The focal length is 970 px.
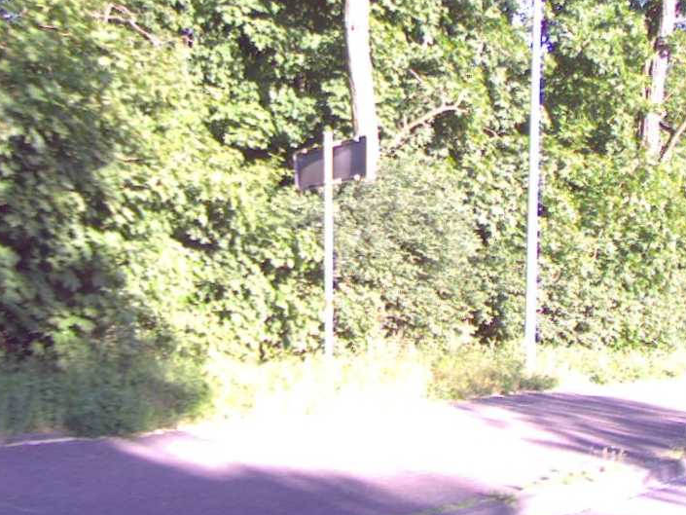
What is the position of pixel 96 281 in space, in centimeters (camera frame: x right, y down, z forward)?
(-279, 26, 1068)

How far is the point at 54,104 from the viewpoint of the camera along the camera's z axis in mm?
9490

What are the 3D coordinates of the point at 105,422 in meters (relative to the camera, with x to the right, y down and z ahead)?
(-2.17, 1.45, 8.60)

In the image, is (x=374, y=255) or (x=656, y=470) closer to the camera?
(x=656, y=470)

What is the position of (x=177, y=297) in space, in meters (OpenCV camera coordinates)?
(-2.09, 0.48, 12.09)

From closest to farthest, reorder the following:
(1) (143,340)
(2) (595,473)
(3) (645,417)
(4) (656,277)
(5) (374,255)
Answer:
(2) (595,473) < (1) (143,340) < (3) (645,417) < (5) (374,255) < (4) (656,277)

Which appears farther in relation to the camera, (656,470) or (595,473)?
(656,470)

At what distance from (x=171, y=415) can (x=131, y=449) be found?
1.38m

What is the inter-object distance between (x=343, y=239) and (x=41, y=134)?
15.6 ft

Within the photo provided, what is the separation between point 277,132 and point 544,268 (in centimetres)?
514

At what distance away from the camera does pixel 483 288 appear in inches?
641

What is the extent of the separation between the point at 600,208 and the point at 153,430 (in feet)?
42.0

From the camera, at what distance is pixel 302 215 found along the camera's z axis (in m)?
13.8

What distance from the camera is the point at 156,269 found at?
1122cm

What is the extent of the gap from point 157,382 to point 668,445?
515cm

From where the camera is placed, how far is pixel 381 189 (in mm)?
14367

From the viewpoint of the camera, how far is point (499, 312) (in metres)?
17.1

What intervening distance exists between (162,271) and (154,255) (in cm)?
40

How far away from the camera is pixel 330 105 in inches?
699

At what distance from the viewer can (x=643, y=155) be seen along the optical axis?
63.1ft

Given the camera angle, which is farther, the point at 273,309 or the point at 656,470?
the point at 273,309

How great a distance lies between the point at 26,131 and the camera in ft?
30.4

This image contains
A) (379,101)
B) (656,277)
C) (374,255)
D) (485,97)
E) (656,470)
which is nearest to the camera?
(656,470)
